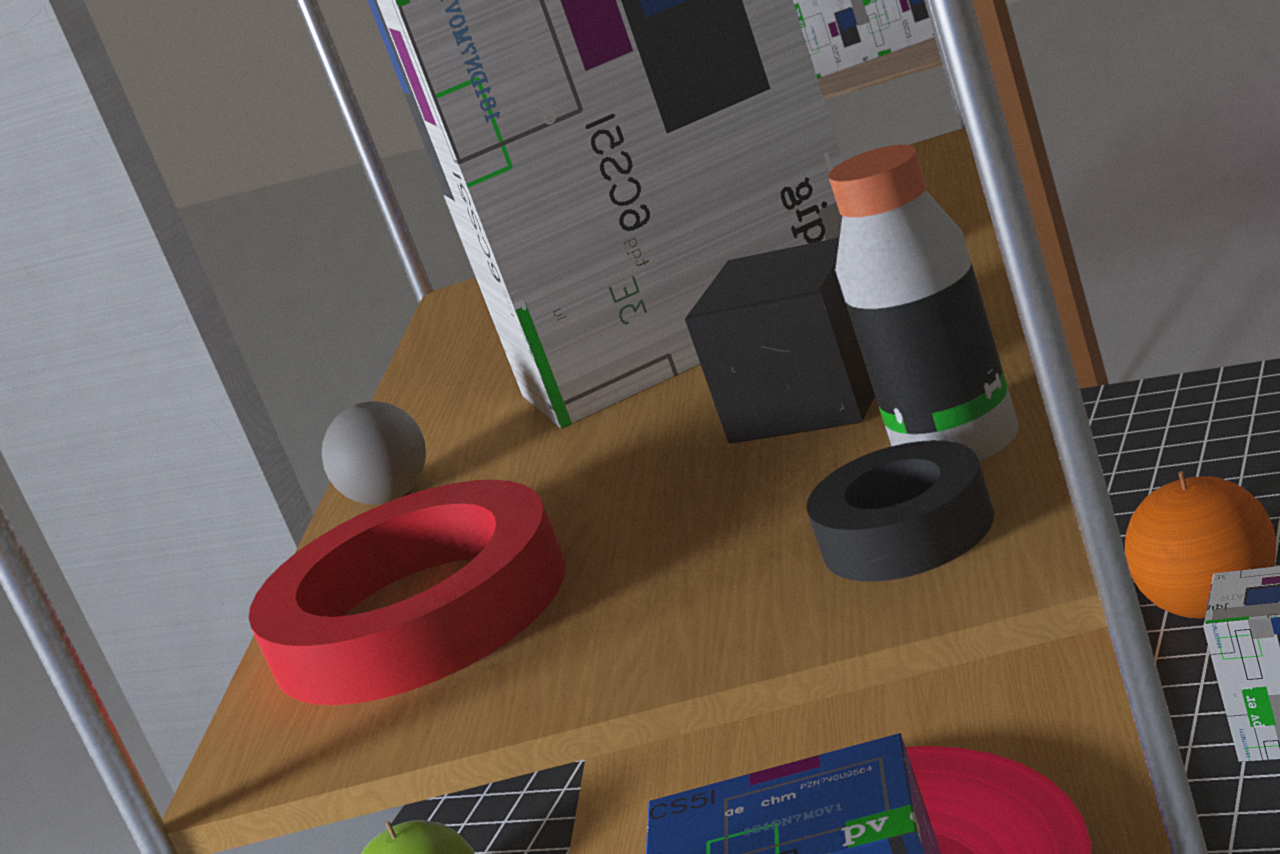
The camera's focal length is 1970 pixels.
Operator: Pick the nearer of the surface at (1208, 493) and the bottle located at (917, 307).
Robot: bottle located at (917, 307)
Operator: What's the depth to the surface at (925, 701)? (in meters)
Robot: 1.079
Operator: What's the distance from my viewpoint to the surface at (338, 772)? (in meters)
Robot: 0.625
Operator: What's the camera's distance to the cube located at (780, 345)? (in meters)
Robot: 0.729
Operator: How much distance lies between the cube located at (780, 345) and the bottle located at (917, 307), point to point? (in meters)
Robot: 0.088
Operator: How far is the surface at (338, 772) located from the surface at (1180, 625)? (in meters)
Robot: 0.603
